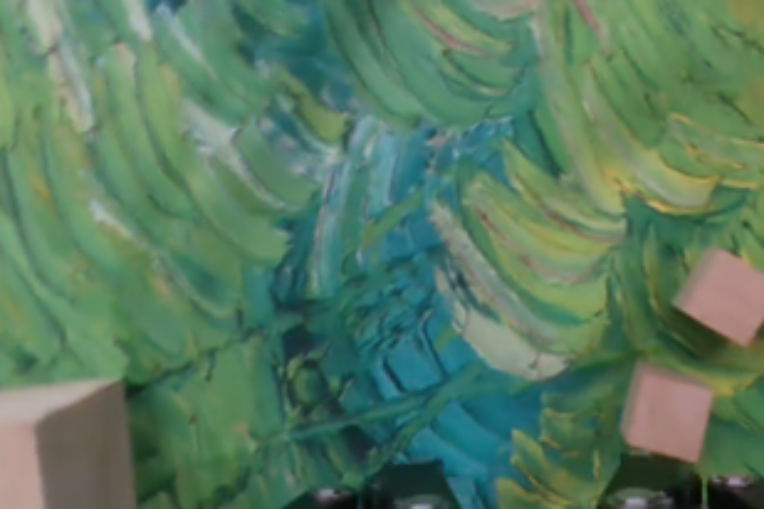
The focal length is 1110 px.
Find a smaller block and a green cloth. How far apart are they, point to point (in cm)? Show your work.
Smaller block: at (671, 399), depth ≈ 30.0 cm
Green cloth: at (320, 38), depth ≈ 31.5 cm
Gap across the image ≈ 13.9 cm
Depth gap = 31.5 - 30.0 = 1.5 cm
Distance = √(gap across the image² + depth gap²) = √(13.9² + 1.5²) = 14.0 cm
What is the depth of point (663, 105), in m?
0.319
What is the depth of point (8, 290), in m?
0.313
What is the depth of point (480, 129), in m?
0.318
